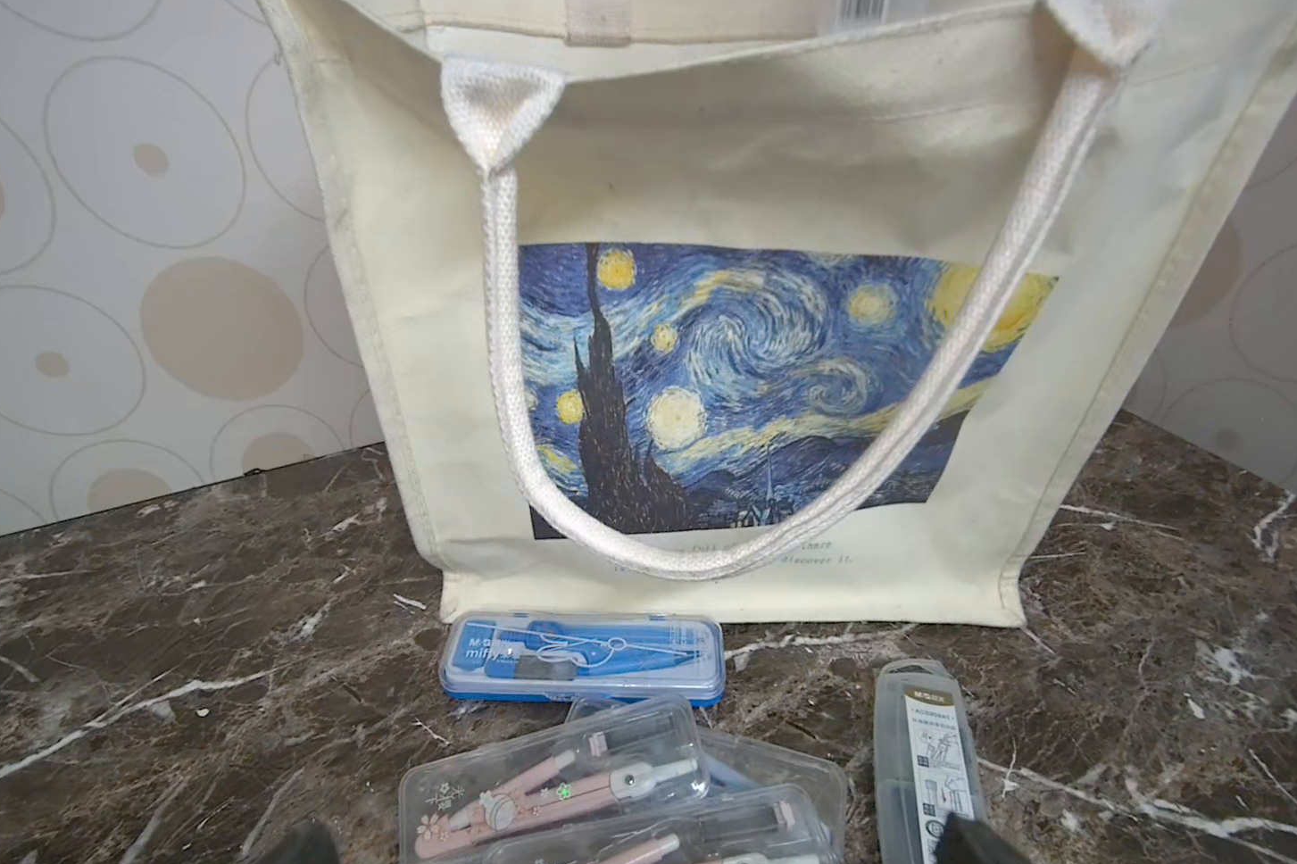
What is the real-world size of the blue-based case at (533,657) at its longest (millimeters)? Answer in JSON. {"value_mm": 157}
Determine the physical width of the blue-based case at (533,657). [millimeters] Answer in JSON. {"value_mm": 46}
Length of the straight line joining the bag at (765,285) and the labelled case at (604,765) (millimeters)? Answer in JSON. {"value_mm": 210}
